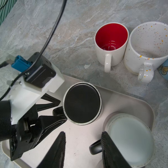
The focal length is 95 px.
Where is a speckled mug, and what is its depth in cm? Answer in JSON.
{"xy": [152, 42], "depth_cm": 24.7}
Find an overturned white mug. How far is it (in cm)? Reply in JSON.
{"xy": [130, 138], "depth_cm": 14.4}
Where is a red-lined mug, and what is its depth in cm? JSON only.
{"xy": [111, 38], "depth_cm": 28.5}
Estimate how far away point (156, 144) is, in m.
0.216
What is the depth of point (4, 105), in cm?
14.1
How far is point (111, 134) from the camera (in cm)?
15.3
